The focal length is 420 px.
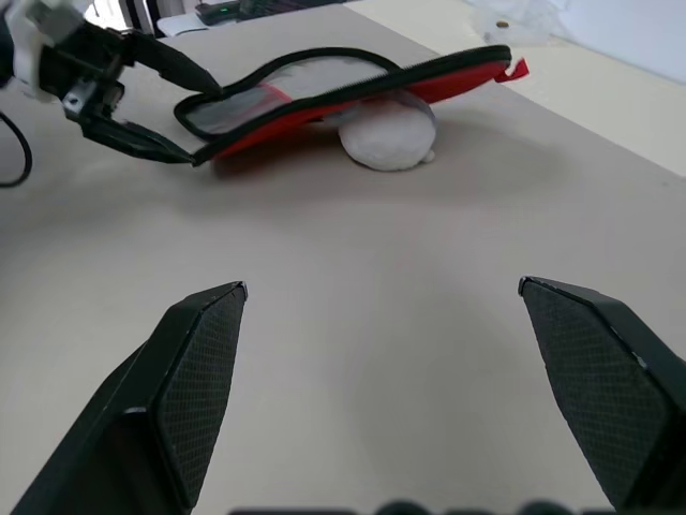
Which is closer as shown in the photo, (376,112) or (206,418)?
(206,418)

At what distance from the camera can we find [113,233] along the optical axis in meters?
0.320

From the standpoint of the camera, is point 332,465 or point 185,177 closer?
point 332,465

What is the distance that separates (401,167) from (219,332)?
12.10 inches

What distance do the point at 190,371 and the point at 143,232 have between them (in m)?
0.282

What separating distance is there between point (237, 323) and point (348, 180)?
27.2 centimetres

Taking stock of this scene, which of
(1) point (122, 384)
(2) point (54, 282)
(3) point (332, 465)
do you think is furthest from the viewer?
(2) point (54, 282)

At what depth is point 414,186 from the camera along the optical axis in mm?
354

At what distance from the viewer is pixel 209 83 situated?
0.360m

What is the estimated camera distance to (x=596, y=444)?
0.074 meters

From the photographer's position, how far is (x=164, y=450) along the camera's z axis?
61mm

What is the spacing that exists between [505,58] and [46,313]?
1.204 feet

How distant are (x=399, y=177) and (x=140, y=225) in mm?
213

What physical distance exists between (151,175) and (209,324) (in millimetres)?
331

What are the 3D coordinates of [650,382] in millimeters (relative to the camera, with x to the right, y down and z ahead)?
(46, 19, 62)

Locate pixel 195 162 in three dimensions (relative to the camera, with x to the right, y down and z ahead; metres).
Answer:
(-0.113, -0.076, 0.338)

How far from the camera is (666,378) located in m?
0.061

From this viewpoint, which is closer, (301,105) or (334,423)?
(334,423)

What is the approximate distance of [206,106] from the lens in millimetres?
441

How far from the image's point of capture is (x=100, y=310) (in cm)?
27.2

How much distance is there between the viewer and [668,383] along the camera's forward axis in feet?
0.199

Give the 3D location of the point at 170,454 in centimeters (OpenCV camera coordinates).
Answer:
(-2.5, 2.9, 6.3)

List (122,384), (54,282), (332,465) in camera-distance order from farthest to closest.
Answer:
(54,282), (332,465), (122,384)
